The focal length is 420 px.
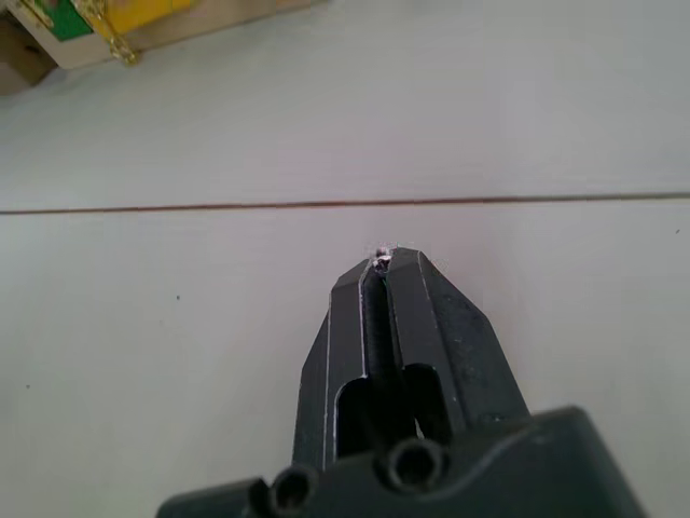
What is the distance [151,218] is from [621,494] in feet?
0.608

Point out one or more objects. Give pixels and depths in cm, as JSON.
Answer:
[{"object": "screw", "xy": [380, 259], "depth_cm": 9.9}]

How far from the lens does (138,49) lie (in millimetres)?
344

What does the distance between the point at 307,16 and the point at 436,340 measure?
25.9 cm

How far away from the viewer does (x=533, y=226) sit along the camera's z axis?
0.382ft

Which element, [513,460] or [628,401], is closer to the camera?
[513,460]

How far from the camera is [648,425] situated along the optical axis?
86 mm

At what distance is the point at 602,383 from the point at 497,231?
46 millimetres

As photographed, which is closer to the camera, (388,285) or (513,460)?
(513,460)

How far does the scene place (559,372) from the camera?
9.0 cm

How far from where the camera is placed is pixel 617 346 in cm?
9.5

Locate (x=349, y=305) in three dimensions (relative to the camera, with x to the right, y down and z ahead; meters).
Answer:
(0.001, 0.010, 0.080)

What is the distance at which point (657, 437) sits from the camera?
0.278ft

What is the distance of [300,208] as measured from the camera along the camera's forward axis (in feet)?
0.495

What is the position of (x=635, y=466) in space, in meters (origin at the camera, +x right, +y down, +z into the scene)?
(0.057, 0.042, 0.082)

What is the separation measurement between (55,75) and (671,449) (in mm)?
477

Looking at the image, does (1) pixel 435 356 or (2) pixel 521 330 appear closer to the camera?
(1) pixel 435 356

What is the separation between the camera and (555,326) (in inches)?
3.81
